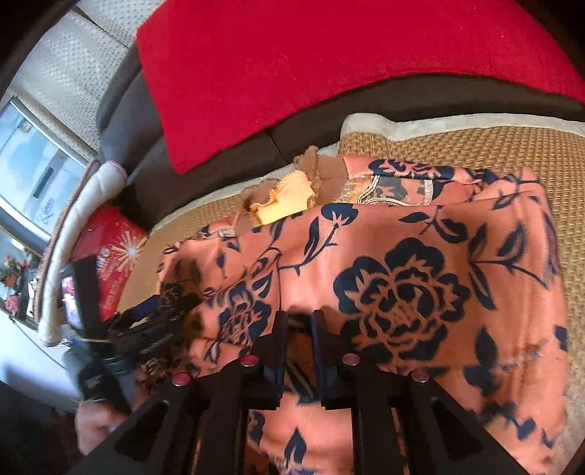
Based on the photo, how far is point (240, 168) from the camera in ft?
1.396

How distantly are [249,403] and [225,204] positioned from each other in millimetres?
336

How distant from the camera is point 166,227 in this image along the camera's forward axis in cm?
48.1

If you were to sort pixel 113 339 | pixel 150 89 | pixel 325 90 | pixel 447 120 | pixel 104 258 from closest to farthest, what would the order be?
pixel 113 339 < pixel 447 120 < pixel 325 90 < pixel 150 89 < pixel 104 258

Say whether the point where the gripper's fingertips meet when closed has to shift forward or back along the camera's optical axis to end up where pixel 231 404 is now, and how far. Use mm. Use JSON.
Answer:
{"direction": "back", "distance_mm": 74}

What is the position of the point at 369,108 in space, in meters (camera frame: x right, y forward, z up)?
(0.112, 0.269, 0.213)

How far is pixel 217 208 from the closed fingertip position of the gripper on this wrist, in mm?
293

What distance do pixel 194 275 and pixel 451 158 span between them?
0.303 metres

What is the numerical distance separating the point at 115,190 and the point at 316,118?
0.567 metres

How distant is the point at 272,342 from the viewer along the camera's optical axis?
0.092 metres

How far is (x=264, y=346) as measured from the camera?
0.295 feet

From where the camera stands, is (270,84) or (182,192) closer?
(270,84)

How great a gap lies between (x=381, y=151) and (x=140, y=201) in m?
0.709

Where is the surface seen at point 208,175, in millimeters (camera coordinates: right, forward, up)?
(-194, 460, 175)

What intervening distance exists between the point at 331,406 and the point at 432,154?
242mm

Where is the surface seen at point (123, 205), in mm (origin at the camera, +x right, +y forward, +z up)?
(-533, 538, 147)

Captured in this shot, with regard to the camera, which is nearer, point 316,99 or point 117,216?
point 316,99

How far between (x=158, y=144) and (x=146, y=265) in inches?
12.38

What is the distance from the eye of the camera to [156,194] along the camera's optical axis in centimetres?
55.2

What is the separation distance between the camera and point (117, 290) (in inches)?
19.07

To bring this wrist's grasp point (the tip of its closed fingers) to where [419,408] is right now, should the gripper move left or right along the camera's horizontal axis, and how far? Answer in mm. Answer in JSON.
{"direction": "right", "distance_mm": 36}

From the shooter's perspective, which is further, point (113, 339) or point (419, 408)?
point (113, 339)

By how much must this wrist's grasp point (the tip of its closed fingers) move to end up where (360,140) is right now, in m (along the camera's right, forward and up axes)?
(0.078, 0.107, 0.170)

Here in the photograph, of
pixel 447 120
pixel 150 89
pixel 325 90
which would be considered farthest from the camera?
pixel 150 89

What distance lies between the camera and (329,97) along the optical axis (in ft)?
0.922

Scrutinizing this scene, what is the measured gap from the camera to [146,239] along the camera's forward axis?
0.568 m

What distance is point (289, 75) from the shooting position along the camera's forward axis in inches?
10.93
